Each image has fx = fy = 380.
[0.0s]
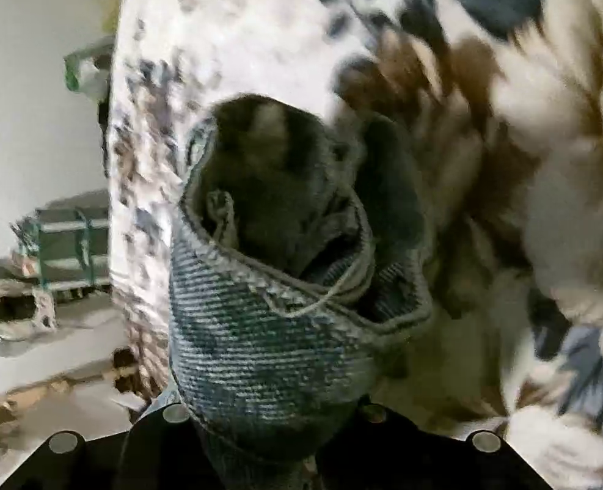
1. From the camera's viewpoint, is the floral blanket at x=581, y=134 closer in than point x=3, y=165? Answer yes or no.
yes
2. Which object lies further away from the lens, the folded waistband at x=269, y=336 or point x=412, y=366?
point x=412, y=366
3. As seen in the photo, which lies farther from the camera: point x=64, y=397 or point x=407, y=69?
point x=64, y=397
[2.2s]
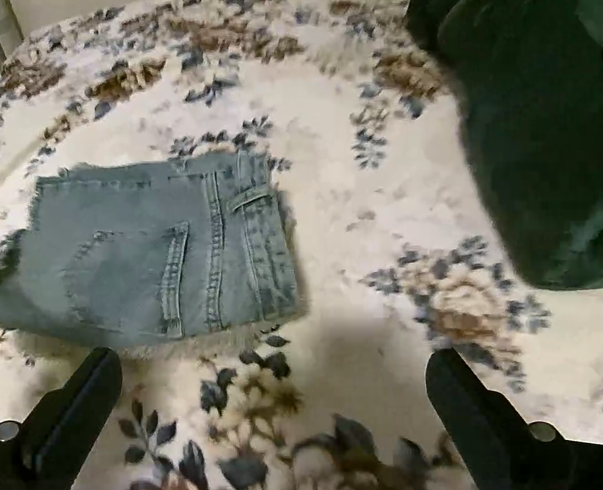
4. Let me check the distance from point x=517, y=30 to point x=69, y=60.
101.0 cm
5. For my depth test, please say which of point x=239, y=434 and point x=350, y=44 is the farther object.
point x=350, y=44
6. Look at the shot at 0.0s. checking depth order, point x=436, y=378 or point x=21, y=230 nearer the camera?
point x=436, y=378
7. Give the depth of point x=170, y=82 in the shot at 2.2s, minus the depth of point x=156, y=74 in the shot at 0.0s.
16.6 cm
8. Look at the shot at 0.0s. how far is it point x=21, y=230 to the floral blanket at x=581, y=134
169.8 cm
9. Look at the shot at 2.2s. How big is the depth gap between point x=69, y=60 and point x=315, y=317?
35.3 cm
